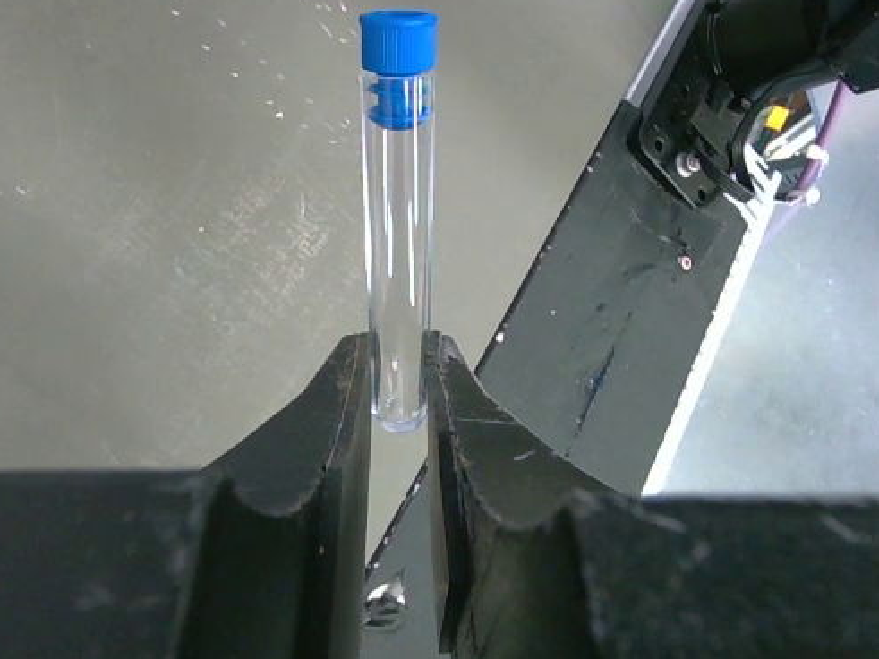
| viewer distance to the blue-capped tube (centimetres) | 11 |
